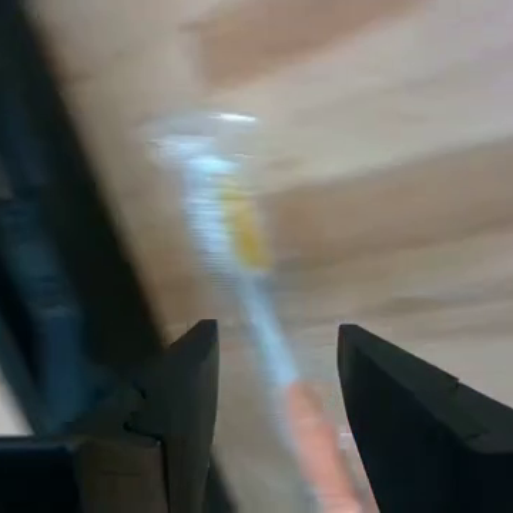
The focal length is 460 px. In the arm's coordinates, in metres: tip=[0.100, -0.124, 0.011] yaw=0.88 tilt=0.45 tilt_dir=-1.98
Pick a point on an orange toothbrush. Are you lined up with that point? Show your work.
Orange toothbrush: pixel (254, 308)
Where the gripper would land: (303, 302)
Error right in the picture ≈ -0.015 m
Error up in the picture ≈ -0.007 m
Picture right, in the arm's axes = (cos(yaw), sin(yaw)) = (cos(0.88), sin(0.88)) = (0.637, 0.771)
Picture up, in the arm's axes = (-sin(yaw), cos(yaw)) = (-0.771, 0.637)
Move = error right × picture right + error up × picture up = -0.015 × (0.637, 0.771) + (-0.007) × (-0.771, 0.637) = (-0.004, -0.016) m
Target = tip + move = (0.100, -0.124) + (-0.004, -0.016) = (0.096, -0.140) m
Distance to move = √((-0.004)² + (-0.016)²) = 0.016 m
Lined up (within 0.02 m)? 0.016 < 0.02, so yes
